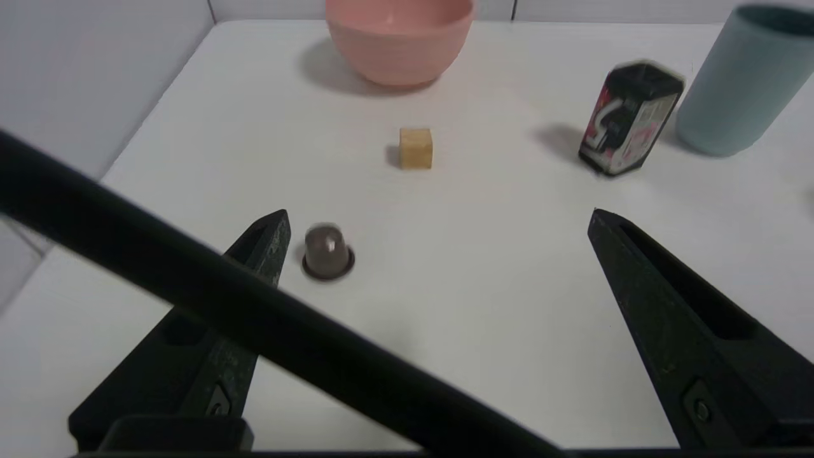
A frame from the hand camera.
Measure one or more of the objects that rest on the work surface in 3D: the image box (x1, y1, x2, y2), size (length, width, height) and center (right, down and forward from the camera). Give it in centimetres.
gray knob: [303, 224, 355, 281], [2.6, 2.5, 2.8], [-5.2, 1.6, 26.4] cm

